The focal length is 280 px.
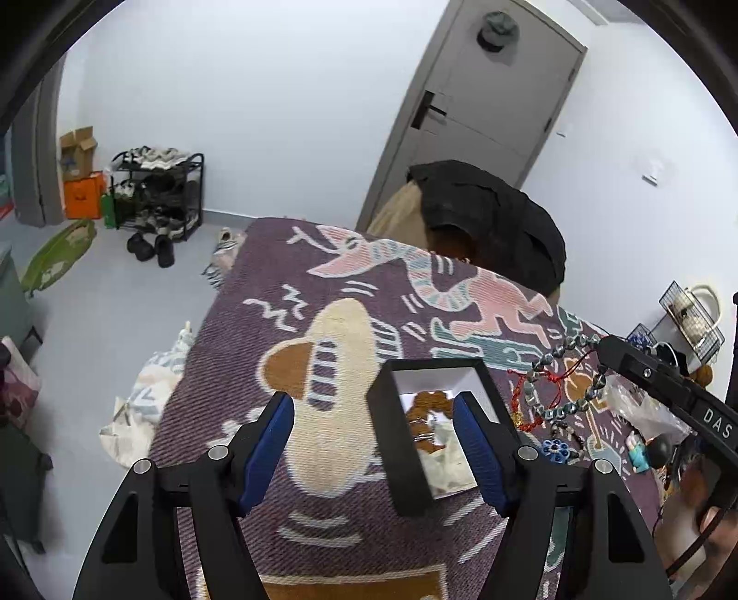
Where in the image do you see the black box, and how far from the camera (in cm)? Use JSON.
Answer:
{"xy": [401, 443], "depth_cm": 19.0}

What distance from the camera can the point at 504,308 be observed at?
0.458 metres

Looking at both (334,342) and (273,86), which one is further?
(273,86)

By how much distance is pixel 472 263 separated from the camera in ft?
2.222

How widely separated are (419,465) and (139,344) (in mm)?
1245

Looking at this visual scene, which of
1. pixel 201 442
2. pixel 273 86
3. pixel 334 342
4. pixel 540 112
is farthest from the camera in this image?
pixel 540 112

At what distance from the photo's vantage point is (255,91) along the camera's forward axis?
3.404 ft

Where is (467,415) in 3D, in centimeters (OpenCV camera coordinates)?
(3.7, 3.6, 10.0)

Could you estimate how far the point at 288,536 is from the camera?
0.494ft

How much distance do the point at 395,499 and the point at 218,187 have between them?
1.810 meters

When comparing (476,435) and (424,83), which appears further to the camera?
(424,83)

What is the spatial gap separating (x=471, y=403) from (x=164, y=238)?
1.691 m

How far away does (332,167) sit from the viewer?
4.656ft

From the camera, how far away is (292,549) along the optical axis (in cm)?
14.4

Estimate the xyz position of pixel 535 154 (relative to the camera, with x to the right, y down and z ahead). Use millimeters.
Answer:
(1019, -1036, 1327)

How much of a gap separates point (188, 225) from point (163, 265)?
33.9 cm

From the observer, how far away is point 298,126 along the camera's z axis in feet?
4.016

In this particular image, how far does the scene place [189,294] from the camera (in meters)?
1.172

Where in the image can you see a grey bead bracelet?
(560, 378)
